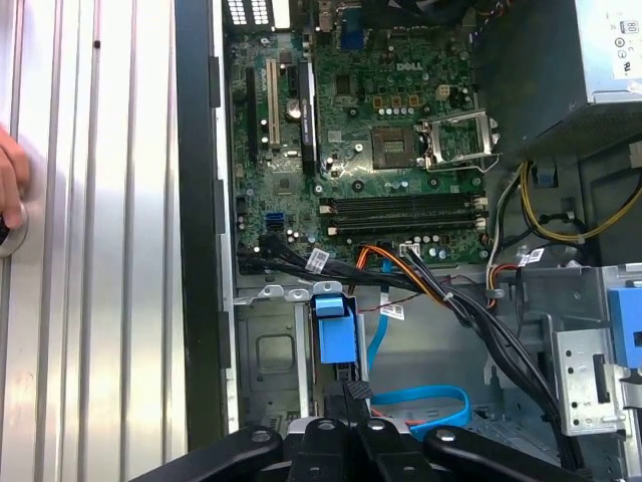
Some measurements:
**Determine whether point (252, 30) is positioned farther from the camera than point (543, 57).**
Yes

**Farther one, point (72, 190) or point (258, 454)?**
Point (72, 190)

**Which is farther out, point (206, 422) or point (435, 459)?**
Point (206, 422)

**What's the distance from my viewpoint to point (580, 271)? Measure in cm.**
25.3 cm

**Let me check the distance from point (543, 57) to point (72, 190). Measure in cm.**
44.7 cm

